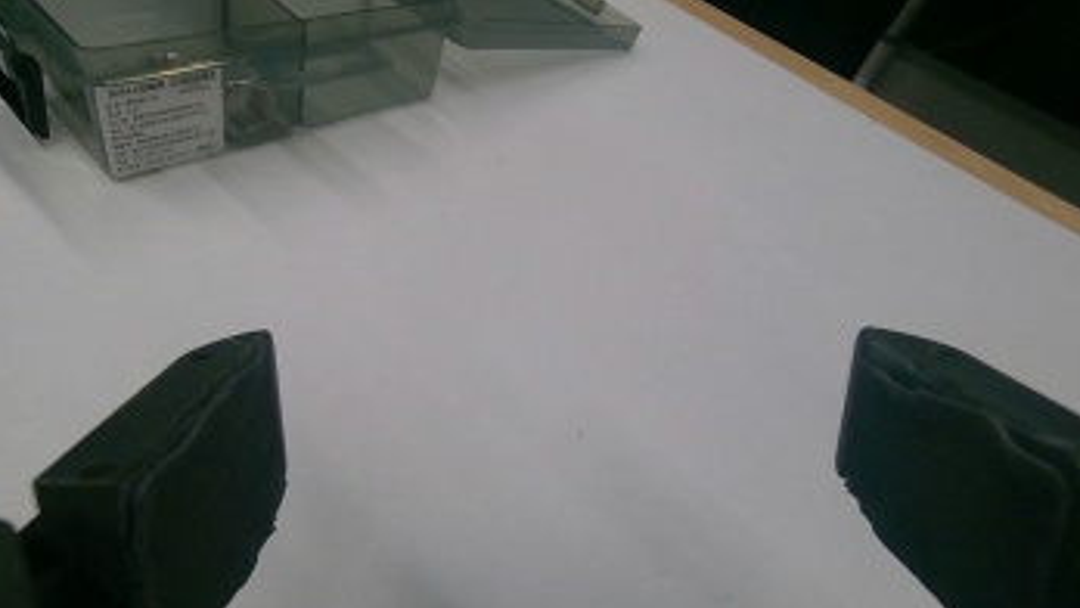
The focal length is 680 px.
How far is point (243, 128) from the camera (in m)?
0.22
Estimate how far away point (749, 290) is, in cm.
24.0
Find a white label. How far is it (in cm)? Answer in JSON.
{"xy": [156, 110], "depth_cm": 18.8}
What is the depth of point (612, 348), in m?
0.20
